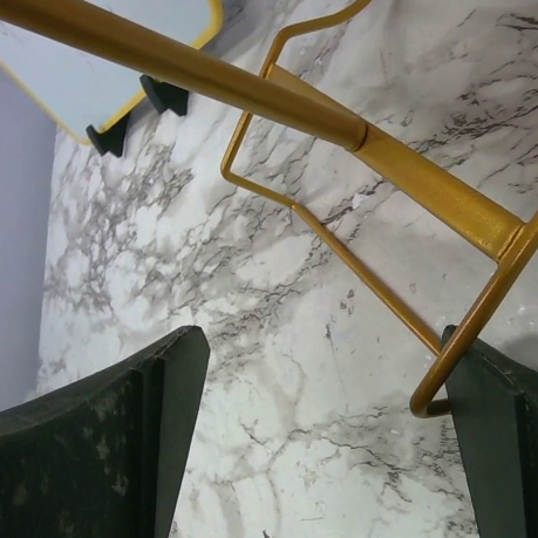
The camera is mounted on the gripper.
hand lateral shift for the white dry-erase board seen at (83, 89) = 9.3 inches to the left.
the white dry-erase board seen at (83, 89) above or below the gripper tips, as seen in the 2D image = Above.
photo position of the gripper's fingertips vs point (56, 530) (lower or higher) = Higher.
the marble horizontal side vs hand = Right.
